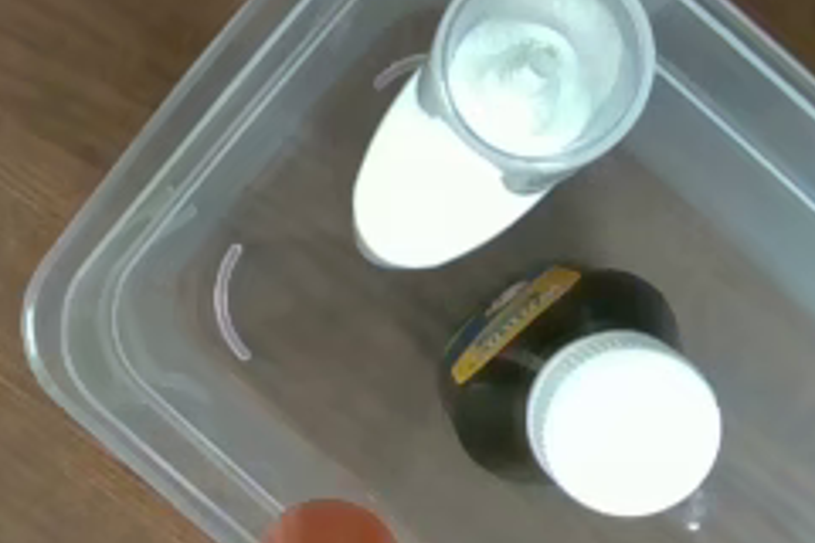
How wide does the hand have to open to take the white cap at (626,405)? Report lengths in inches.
1.3 in
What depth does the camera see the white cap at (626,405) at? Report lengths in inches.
7.2 in
